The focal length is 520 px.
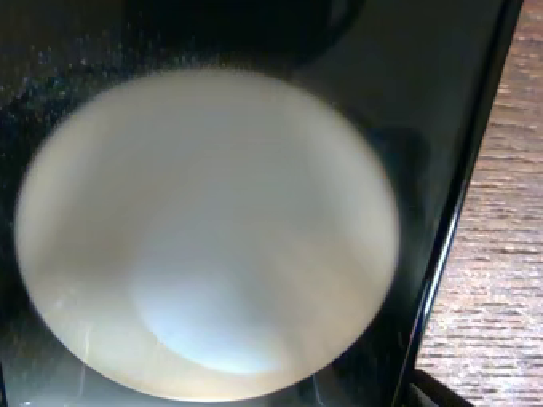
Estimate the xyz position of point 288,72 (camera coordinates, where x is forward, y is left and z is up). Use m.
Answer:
(0.066, -0.002, 0.016)

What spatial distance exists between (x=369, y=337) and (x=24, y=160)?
2.30 inches

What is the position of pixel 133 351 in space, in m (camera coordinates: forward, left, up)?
(0.079, 0.022, -0.023)

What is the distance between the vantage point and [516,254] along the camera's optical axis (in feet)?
0.300

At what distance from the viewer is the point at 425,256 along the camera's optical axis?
3.22 inches

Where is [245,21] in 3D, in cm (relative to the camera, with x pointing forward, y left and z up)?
(6.4, 0.3, 2.2)

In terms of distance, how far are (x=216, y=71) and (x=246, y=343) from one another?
0.135 ft

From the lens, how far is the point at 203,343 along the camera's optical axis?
0.079 m

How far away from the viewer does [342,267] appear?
0.251ft

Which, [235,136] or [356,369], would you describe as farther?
[356,369]

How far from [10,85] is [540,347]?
0.099 metres

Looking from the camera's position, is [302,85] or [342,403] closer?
[302,85]

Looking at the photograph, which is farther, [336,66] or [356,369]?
[356,369]

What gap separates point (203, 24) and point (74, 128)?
0.021m

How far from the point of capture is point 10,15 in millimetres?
61

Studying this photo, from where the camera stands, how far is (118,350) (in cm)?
7.9

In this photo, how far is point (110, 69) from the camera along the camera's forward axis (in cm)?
6.3

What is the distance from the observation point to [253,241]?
0.072m

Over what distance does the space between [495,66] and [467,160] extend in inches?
0.52

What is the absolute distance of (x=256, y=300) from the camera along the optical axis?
0.251 feet
